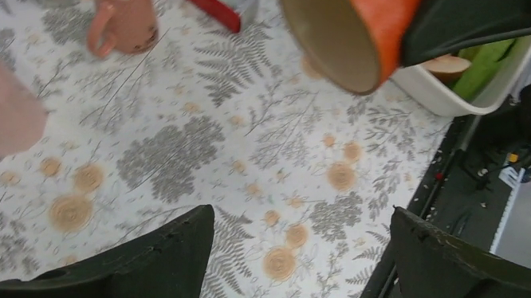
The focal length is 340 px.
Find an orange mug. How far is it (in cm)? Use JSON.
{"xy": [123, 27], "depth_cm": 38.4}
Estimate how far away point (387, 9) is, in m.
0.123
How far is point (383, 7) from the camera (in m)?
0.123
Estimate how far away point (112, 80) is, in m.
0.413
